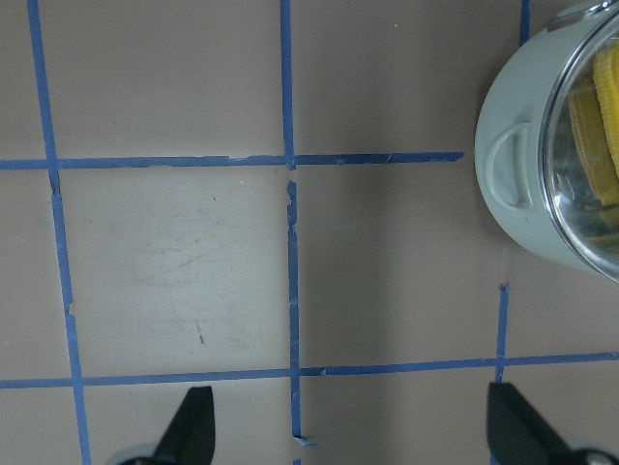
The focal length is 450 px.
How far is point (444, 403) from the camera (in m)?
0.529
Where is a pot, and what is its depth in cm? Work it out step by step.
Position in the image: (512, 175)
Opposite edges: (546, 27), (546, 258)
Span in pixels = 258 − 27 = 231 px
True span ≈ 21.0 cm
Distance = focal length × true span / span in pixels = 450 × 21.0 / 231 = 40.9 cm
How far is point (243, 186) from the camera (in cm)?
46.4
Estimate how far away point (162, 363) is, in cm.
49.5
